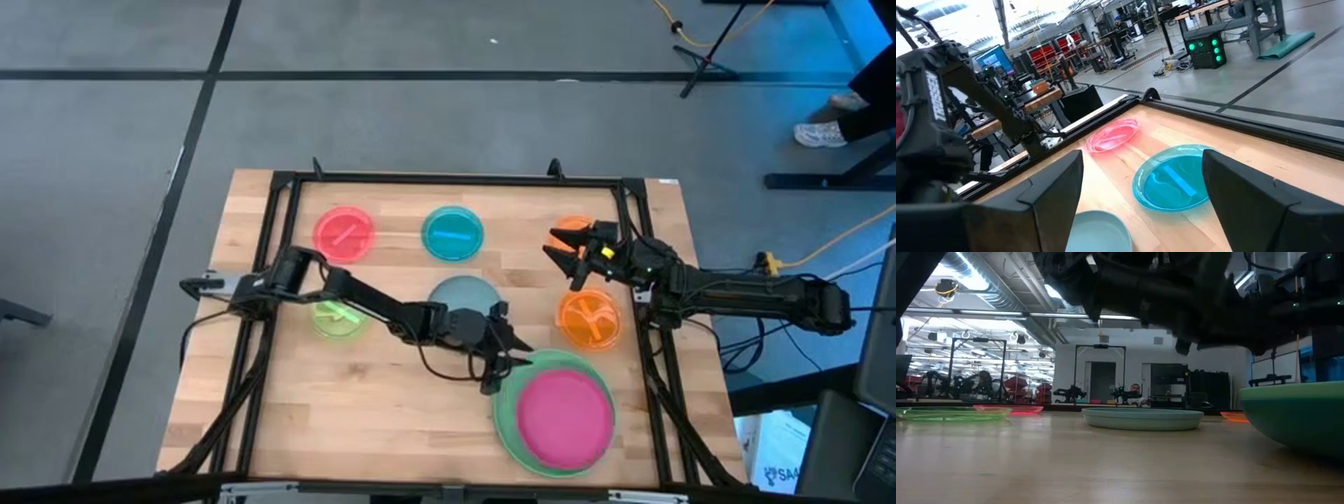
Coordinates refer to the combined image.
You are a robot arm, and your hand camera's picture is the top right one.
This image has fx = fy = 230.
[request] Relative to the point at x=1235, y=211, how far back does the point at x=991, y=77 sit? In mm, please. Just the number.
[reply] 456
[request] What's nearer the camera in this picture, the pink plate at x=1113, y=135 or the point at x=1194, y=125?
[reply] point at x=1194, y=125
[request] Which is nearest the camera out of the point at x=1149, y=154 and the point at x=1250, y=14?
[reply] point at x=1149, y=154
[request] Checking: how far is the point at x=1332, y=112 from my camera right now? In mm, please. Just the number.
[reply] 1581
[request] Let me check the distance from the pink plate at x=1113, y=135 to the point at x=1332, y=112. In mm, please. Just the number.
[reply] 1788
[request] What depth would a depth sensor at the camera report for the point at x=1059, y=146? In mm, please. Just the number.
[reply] 700
